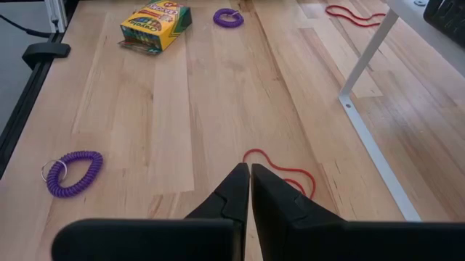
What horizontal-and-vertical displacement aligns the gripper with the yellow-and-green crayon box at pixel (155, 25)?
=> 128 millimetres left and 83 millimetres up
Along the tool's pointing axis, how far past the tip is the yellow-and-green crayon box at pixel (155, 25)?
=> ~304 millimetres
